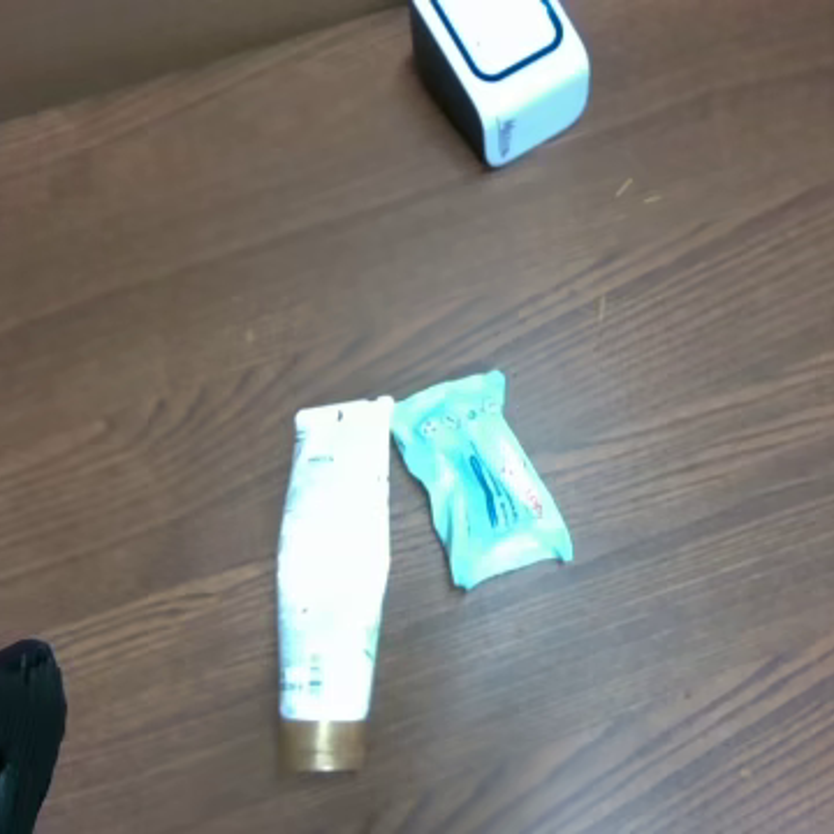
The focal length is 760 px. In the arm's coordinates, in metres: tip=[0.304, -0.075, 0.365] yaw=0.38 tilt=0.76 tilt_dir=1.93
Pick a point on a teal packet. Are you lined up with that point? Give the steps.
Teal packet: at (499, 522)
Spot straight below the gripper: (434, 662)
Gap right in the image ≈ 0.038 m
Gap up in the image ≈ 0.082 m
Image right, in the arm's axes = (cos(yaw), sin(yaw)) = (cos(0.38), sin(0.38)) = (0.929, 0.371)
Image up, in the arm's axes = (-sin(yaw), cos(yaw)) = (-0.371, 0.929)
Move = gap right × image right + gap up × image up = 0.038 × (0.929, 0.371) + 0.082 × (-0.371, 0.929) = (0.005, 0.090) m
Target = tip + move = (0.304, -0.075) + (0.005, 0.090) = (0.309, 0.015) m
Distance to move = √(0.005² + 0.090²) = 0.090 m
Lined up (within 0.02 m)? 0.090 ≥ 0.02, so no
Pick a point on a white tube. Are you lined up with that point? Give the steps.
White tube: at (334, 529)
Spot straight below the gripper: (434, 662)
Gap right in the image ≈ -0.060 m
Gap up in the image ≈ 0.076 m
Image right, in the arm's axes = (cos(yaw), sin(yaw)) = (cos(0.38), sin(0.38)) = (0.929, 0.371)
Image up, in the arm's axes = (-sin(yaw), cos(yaw)) = (-0.371, 0.929)
Move = gap right × image right + gap up × image up = -0.060 × (0.929, 0.371) + 0.076 × (-0.371, 0.929) = (-0.084, 0.048) m
Target = tip + move = (0.304, -0.075) + (-0.084, 0.048) = (0.220, -0.027) m
Distance to move = √((-0.084)² + 0.048²) = 0.097 m
Lined up (within 0.02 m)? 0.097 ≥ 0.02, so no
